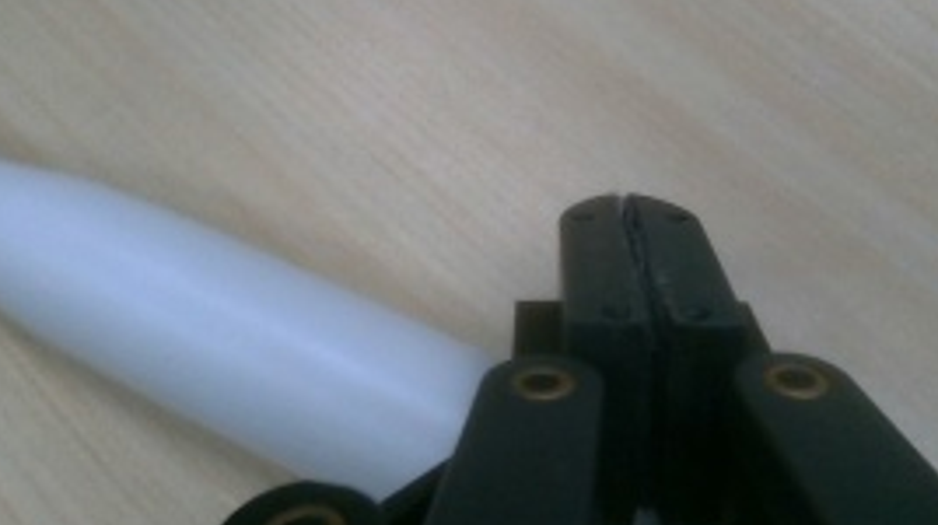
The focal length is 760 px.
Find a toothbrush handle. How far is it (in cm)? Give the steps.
Location: (162, 313)
Edges: (91, 363), (163, 207)
Apparent span = √((163 - 91)² + (363 - 207)²) = 172 px
True span ≈ 2.6 cm
Depth = focal length · true span / apparent span = 760 · 2.6 / 172 = 11.5 cm
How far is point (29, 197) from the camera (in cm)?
12.1
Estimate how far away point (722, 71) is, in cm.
14.1
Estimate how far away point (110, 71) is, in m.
0.14
